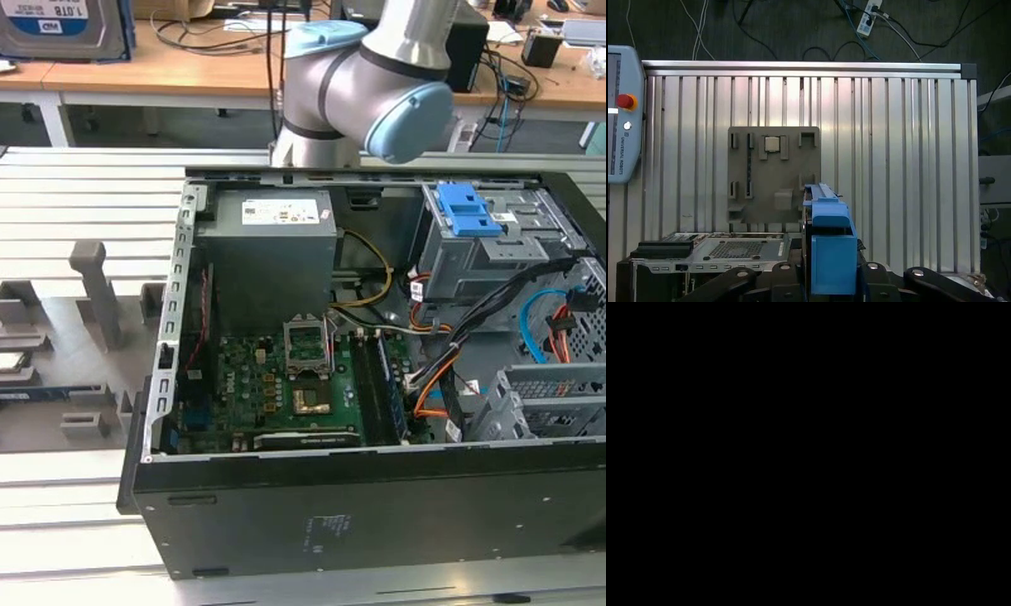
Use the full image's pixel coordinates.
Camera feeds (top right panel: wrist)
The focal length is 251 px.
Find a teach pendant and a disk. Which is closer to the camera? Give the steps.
Teach pendant: at (620, 113), depth ≈ 52.8 cm
Disk: at (826, 217), depth ≈ 11.6 cm
Comparison: 11.6 < 52.8
Closer to the camera: disk
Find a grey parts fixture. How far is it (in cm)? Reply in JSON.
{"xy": [773, 176], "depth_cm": 56.4}
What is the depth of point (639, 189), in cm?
56.3
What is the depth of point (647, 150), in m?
0.567
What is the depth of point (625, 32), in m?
1.429
